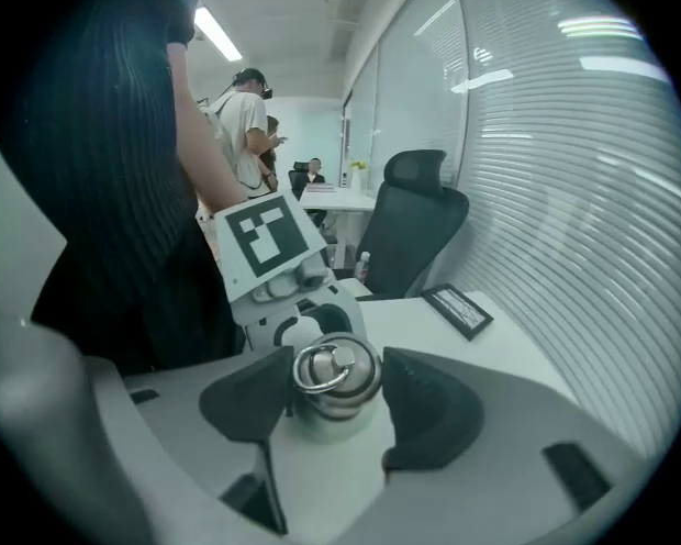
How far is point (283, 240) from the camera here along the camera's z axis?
126 millimetres

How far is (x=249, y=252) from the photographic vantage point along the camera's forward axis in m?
0.110

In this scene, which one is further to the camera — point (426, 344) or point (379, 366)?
point (426, 344)

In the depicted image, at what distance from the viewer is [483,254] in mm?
434

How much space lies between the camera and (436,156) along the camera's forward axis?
0.424 metres

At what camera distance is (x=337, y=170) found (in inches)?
117.18

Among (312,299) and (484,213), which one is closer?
(312,299)

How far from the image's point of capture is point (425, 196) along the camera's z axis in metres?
0.534

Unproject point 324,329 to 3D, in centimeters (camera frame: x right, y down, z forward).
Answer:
(-2.0, 7.0, 19.9)

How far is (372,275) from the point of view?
773 mm

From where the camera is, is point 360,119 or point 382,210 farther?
point 360,119

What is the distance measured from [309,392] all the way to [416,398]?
0.057 metres

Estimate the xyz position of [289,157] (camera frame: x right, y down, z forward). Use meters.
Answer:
(-0.948, -2.135, 2.622)

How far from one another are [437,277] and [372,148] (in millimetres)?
1192

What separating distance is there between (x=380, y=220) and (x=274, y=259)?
2.347 ft

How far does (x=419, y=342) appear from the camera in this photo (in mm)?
265

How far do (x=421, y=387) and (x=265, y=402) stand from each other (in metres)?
0.072

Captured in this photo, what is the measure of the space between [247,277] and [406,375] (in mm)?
115

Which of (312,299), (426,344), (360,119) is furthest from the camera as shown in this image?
(360,119)

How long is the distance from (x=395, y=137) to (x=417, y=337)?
1104 millimetres

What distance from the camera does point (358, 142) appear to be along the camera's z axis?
5.043ft

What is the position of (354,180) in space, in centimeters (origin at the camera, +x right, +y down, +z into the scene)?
(12.4, -81.3, 134.8)

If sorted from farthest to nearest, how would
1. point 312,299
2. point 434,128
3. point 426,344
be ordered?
point 434,128
point 426,344
point 312,299
